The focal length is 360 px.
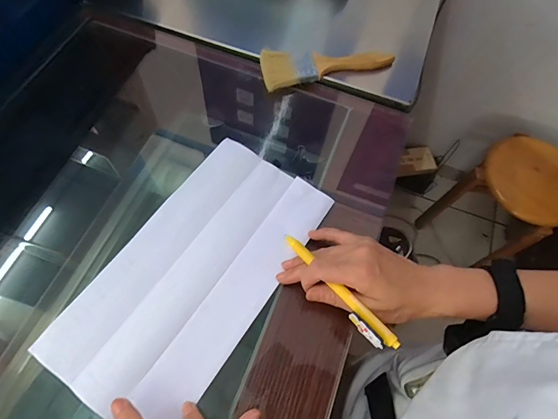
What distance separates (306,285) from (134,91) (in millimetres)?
1679

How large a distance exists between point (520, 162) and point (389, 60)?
32.10 inches

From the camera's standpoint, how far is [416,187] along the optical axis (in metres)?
1.455

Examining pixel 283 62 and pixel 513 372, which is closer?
pixel 513 372

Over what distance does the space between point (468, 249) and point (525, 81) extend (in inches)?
25.62

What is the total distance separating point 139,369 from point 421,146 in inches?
53.28

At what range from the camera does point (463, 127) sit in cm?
128.7

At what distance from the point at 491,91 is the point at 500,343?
1156 millimetres

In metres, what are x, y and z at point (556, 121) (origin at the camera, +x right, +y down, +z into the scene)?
(0.971, -0.308, 1.259)

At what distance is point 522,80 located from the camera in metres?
1.121

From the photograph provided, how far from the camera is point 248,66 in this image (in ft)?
1.636

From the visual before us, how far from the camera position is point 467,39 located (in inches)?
40.55

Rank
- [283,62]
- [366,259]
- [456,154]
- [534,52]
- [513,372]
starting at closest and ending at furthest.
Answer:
[513,372] < [366,259] < [283,62] < [534,52] < [456,154]

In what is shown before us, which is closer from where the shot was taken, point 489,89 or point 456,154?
point 489,89

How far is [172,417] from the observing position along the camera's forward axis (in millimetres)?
314

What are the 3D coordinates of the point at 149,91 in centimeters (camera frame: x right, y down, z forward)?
(-62.2, -56.8, 174.7)

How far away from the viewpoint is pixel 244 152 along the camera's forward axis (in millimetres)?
434

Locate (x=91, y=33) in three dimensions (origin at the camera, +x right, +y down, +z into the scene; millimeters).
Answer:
(-332, -310, 640)

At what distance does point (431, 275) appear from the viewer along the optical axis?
0.335 meters

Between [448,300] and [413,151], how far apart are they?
3.889 ft

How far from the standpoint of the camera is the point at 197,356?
0.341 m

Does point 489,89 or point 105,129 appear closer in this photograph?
point 489,89

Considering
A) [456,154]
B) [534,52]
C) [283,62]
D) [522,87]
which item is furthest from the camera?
[456,154]
